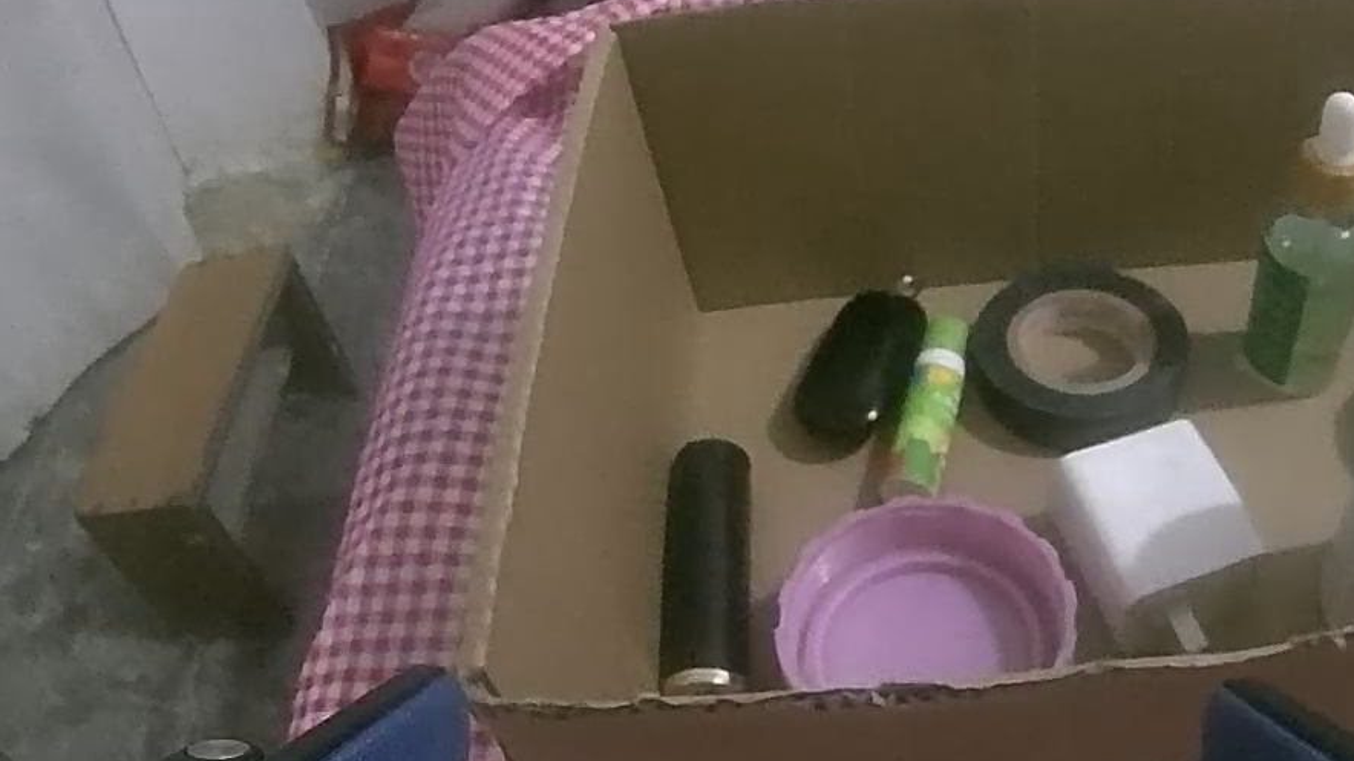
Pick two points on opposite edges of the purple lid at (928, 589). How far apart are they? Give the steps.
True span ≈ 7.1 cm
Endpoints: (777, 595), (1072, 585)
Apparent span = sqrt((1072 - 777)^2 + (595 - 585)^2) = 295 px
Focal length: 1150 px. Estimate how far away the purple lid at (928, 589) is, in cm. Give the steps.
Distance from the camera = focal length * true span / apparent span = 1150 * 7.1 / 295 = 27.7 cm
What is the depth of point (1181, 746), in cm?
18.0
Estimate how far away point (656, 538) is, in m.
0.294
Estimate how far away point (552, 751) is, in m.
0.173
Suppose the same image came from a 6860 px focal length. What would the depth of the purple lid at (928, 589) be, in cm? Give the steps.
Distance from the camera = focal length * true span / apparent span = 6860 * 7.1 / 295 = 165.1 cm
